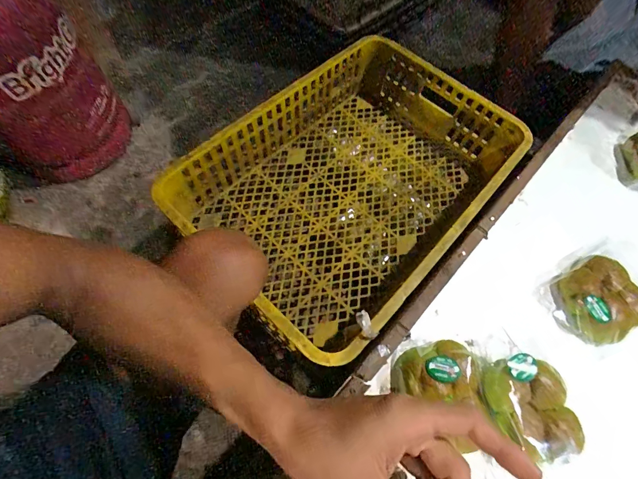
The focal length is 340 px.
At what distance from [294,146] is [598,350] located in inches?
26.37

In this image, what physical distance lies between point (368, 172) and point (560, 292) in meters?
0.427

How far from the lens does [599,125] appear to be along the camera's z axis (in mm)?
691

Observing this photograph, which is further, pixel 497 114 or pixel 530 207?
pixel 497 114

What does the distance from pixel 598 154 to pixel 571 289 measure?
336 mm

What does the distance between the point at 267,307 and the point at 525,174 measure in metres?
0.499

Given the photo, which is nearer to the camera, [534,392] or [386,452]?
[386,452]

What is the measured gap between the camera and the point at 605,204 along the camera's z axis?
59.9 cm

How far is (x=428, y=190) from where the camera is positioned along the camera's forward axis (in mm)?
759

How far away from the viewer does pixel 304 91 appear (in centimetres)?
70.9

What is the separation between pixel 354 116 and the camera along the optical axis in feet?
2.804

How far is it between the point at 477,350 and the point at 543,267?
0.594ft

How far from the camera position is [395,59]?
81.2cm

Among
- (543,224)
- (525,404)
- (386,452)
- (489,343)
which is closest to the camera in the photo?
(386,452)

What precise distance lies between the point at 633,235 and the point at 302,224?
0.581m

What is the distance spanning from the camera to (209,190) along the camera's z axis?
2.321 feet

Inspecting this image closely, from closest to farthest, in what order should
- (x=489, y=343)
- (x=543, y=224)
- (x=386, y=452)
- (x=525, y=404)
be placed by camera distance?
(x=386, y=452)
(x=525, y=404)
(x=489, y=343)
(x=543, y=224)

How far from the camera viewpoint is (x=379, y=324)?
18.23 inches

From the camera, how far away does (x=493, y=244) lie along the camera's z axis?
0.525 meters

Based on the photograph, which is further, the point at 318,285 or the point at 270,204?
the point at 270,204

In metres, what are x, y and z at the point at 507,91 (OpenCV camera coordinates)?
(0.517, -0.407, 0.926)

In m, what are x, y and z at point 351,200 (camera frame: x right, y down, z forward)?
(0.070, -0.085, 0.731)

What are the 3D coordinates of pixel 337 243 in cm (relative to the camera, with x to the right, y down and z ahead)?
(3.7, 0.7, 67.3)
